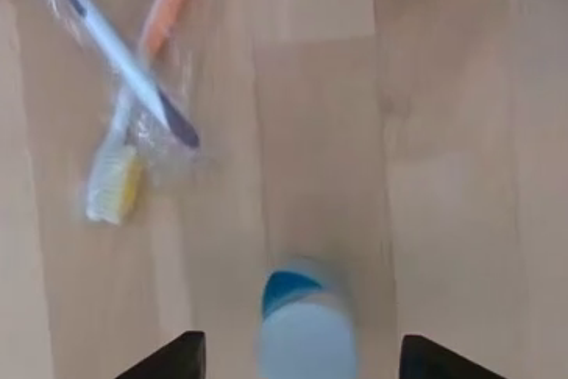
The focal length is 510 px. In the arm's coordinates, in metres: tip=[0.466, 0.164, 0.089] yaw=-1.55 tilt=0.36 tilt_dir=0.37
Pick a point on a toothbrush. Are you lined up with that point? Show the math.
Toothbrush: at (136, 75)
Going straight down, the gripper lands at: (301, 355)
Error right in the picture ≈ -0.061 m
Error up in the picture ≈ 0.086 m
Picture right, in the arm's axes = (cos(yaw), sin(yaw)) = (cos(-1.55), sin(-1.55)) = (0.021, -1.000)
Picture up, in the arm's axes = (-sin(yaw), cos(yaw)) = (1.000, 0.021)
Move = error right × picture right + error up × picture up = -0.061 × (0.021, -1.000) + 0.086 × (1.000, 0.021) = (0.085, 0.063) m
Target = tip + move = (0.466, 0.164) + (0.085, 0.063) = (0.551, 0.227) m
Length of the move = √(0.085² + 0.063²) = 0.106 m
Lined up (within 0.02 m)? 0.106 ≥ 0.02, so no
